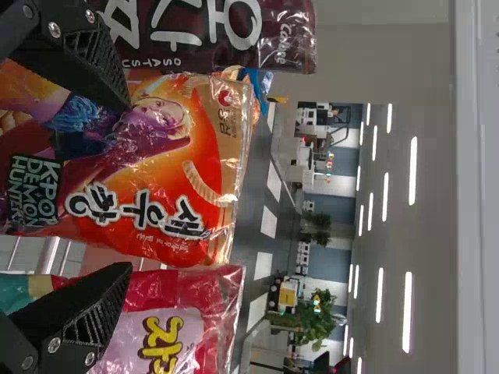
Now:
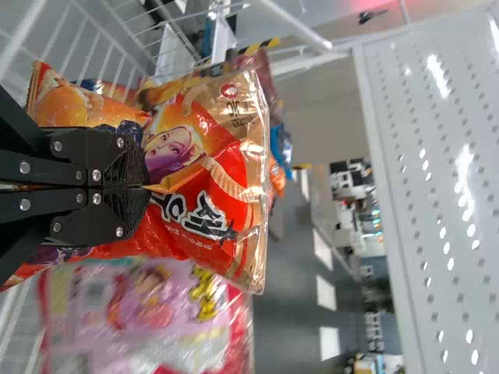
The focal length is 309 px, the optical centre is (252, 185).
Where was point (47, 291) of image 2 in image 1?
out of view
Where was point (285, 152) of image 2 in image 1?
[265, 82]
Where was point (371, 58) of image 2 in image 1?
out of view
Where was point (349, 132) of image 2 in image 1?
[337, 72]
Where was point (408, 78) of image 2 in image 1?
out of view
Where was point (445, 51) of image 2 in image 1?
out of view
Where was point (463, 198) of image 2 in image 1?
out of view
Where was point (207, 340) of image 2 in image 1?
out of view
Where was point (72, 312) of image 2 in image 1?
out of view
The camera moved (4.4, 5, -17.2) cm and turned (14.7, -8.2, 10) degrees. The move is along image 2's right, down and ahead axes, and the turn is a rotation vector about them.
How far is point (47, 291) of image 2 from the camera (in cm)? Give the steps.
Same point in image 1: out of view, so can't triangulate
Depth ≈ 28.3 cm
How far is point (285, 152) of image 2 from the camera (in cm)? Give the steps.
Same point in image 1: (265, 82)
Lens distortion: small
Corrected for the turn = (265, 82) rotated by (-14.7, 8.2, -10) degrees = (297, 159)
Shift in x = 297 − 285 = 12 px
Pixels from centre = 297 − 252 = 45 px
Depth = (focal length × move right − pixels from centre × move ahead) / shift = (309 × 4.4 − 45 × (-17.2)) / 12 = (1359.6 − (-774)) / 12 = 2133.6 / 12 = 177.8 cm
